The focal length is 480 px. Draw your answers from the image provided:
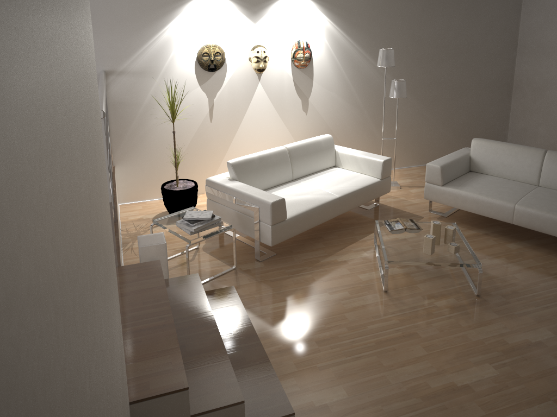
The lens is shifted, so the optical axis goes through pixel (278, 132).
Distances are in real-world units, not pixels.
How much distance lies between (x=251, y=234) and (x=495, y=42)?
4594mm

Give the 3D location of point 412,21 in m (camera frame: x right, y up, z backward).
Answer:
(1.70, 1.41, -6.05)

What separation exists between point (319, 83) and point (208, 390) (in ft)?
13.4

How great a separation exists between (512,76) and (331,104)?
9.32ft

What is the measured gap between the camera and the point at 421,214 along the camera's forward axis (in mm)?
5001

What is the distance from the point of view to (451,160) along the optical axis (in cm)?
490

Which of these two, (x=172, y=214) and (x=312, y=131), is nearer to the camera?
(x=172, y=214)

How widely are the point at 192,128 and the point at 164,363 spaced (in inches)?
134

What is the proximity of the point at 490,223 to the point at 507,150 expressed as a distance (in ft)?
2.51

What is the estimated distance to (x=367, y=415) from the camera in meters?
2.49

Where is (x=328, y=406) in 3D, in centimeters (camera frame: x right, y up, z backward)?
(27, -147, -254)

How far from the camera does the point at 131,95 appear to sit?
511cm

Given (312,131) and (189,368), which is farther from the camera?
(312,131)

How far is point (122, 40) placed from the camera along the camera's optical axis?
4.96m

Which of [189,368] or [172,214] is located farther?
[172,214]

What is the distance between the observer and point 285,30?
5.53 m

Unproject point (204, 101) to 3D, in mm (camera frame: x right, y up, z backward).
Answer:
(-841, 347, -5393)

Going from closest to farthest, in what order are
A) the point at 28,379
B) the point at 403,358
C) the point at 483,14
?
1. the point at 28,379
2. the point at 403,358
3. the point at 483,14

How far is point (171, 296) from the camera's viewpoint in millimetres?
3030

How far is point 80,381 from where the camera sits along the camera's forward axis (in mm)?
411

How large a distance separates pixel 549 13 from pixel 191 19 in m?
4.59

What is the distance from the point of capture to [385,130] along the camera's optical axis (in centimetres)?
629

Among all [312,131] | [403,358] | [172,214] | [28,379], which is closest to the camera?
[28,379]
